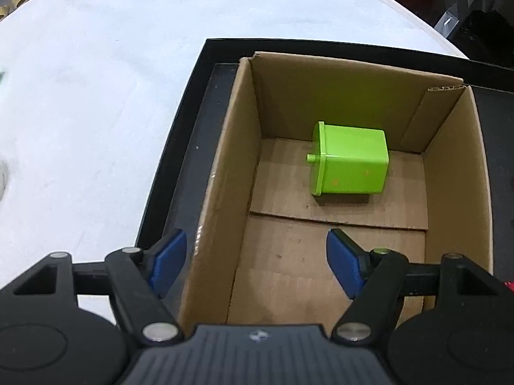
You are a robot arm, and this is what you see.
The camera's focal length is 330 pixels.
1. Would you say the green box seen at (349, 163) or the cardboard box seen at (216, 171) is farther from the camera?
green box
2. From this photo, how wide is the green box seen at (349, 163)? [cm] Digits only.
6.0
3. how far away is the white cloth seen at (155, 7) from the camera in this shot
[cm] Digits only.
42.5
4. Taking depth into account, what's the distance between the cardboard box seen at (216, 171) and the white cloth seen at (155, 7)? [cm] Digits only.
35.8
